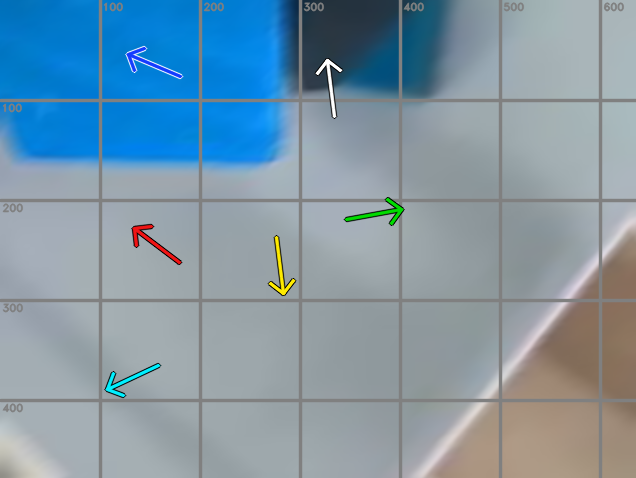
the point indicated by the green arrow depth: 22.3 cm.
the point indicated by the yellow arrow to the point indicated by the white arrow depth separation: 13.6 cm.
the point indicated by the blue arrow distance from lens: 9.1 cm.
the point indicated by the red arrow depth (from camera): 24.3 cm.
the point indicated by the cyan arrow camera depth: 23.7 cm.
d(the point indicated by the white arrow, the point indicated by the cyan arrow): 15.9 cm.
